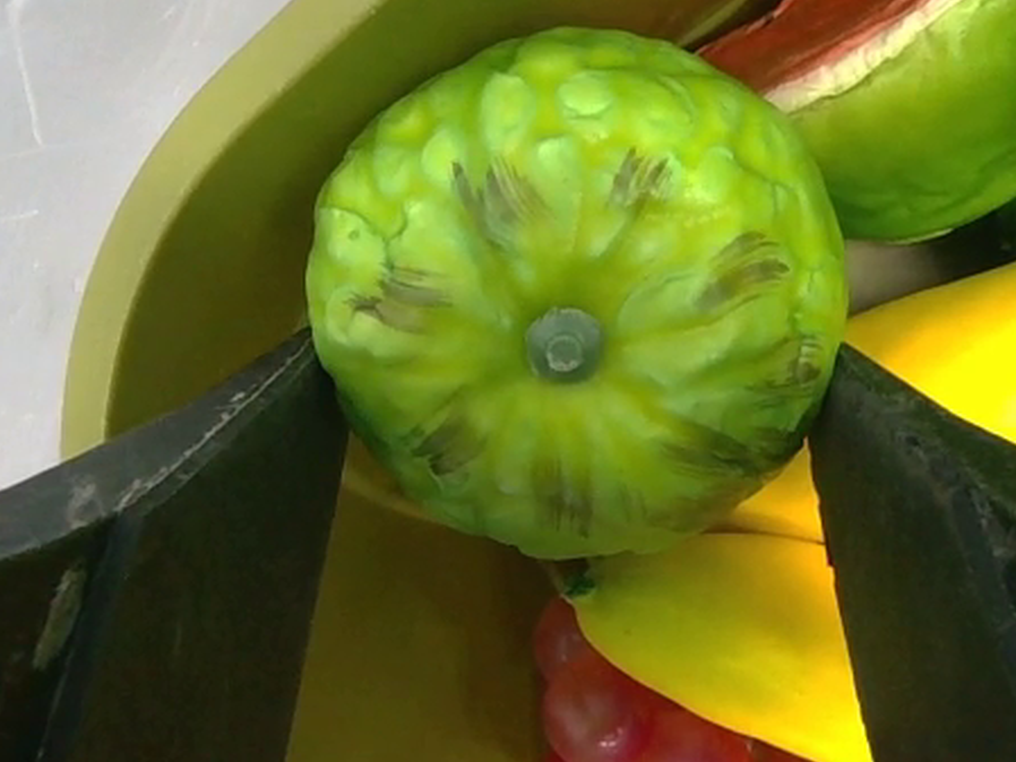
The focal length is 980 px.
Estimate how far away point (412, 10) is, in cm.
11.7
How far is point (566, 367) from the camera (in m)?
0.116
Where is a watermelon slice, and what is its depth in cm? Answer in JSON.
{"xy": [1008, 26], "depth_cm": 13.9}
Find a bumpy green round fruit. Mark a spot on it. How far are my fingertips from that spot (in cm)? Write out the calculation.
Where the fingertips would meet: at (578, 361), depth ≈ 14.9 cm
Bumpy green round fruit: at (578, 279), depth ≈ 11.5 cm
Forward = object depth - fingertip depth = 11.5 - 14.9 = -3.4 cm
Right of the fingertips ≈ 0.0 cm
Down from the fingertips ≈ -1.4 cm
Straight-line distance = √(forward² + right² + down²) = √((-3.4)² + 0.0² + (-1.4)²) = 3.7 cm
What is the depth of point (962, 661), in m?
0.088
